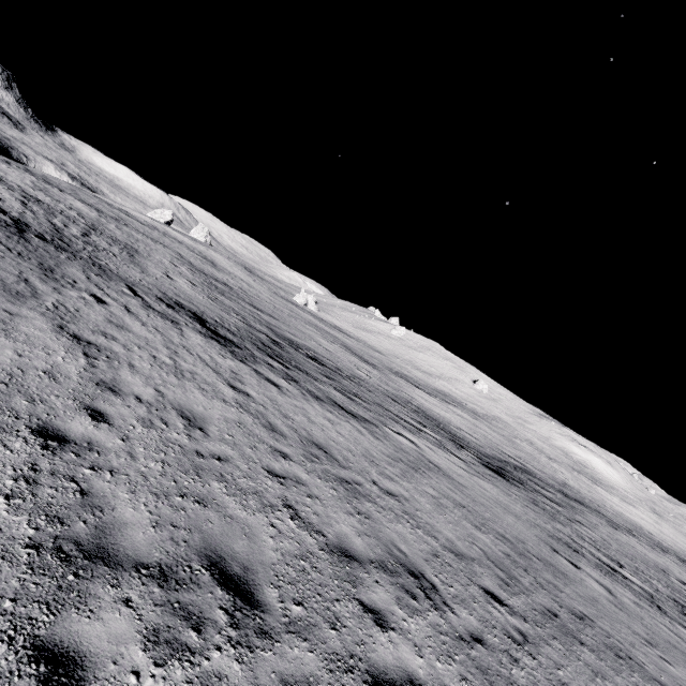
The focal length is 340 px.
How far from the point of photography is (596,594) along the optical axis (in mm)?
11688

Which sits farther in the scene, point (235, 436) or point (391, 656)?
point (235, 436)

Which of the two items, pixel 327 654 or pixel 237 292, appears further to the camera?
pixel 237 292

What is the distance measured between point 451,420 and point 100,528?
34.8 meters

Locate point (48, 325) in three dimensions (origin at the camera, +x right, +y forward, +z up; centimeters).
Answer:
(-700, 816, 42)

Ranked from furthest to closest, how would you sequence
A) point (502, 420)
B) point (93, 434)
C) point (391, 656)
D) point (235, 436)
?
point (502, 420) → point (235, 436) → point (93, 434) → point (391, 656)

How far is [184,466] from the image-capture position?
6.16m

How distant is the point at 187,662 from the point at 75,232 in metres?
23.1

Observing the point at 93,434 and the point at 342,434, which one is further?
the point at 342,434

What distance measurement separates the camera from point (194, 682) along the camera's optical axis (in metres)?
3.32

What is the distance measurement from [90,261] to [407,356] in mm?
65443

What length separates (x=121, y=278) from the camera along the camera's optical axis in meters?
15.9

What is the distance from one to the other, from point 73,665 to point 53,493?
2.08m

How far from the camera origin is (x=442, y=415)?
3522 cm

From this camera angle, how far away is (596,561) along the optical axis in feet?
51.6

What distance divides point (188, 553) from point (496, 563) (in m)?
8.80

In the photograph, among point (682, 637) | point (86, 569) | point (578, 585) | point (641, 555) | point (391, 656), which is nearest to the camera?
point (86, 569)

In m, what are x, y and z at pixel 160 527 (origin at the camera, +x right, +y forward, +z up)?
(-2.51, 4.70, -2.54)

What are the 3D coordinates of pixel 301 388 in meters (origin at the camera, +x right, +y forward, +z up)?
(-1.86, 15.45, -2.05)

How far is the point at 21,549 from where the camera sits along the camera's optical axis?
3555 millimetres

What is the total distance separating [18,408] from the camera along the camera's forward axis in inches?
208

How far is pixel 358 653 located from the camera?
4598 millimetres

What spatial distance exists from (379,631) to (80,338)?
8939 mm
